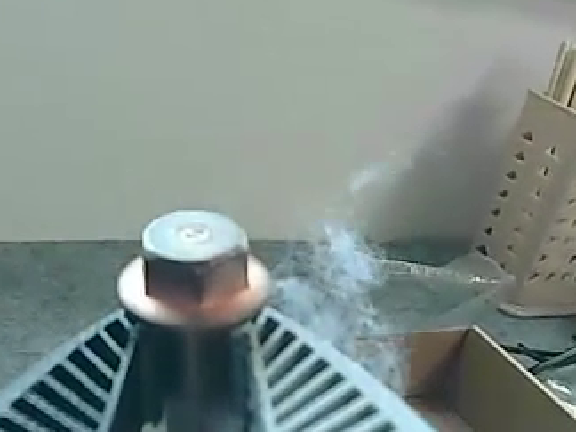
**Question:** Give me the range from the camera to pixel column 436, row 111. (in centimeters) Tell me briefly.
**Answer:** Pixel column 436, row 111 is at a depth of 63.9 cm.

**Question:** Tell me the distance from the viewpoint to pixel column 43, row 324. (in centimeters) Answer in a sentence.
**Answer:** The range from the camera to pixel column 43, row 324 is 43.8 cm.

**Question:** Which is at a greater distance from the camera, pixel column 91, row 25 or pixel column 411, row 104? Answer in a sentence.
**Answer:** For pixel column 91, row 25 versus pixel column 411, row 104, the deeper object is pixel column 411, row 104.

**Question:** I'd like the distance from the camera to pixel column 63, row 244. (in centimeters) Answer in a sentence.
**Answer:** In this image, the depth of pixel column 63, row 244 is roughly 52.1 cm.

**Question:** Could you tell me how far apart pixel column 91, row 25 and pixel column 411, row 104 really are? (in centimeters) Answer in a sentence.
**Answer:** The estimated distance from pixel column 411, row 104 to pixel column 91, row 25 is 26.5 cm.

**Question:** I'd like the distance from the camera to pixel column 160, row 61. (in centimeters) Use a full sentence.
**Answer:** The distance between the camera and pixel column 160, row 61 comes out to 49.7 cm.

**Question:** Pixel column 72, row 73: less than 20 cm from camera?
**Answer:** no

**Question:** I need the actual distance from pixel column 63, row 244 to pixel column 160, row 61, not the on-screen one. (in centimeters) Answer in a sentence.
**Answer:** The distance of pixel column 63, row 244 from pixel column 160, row 61 is about 13.8 cm.

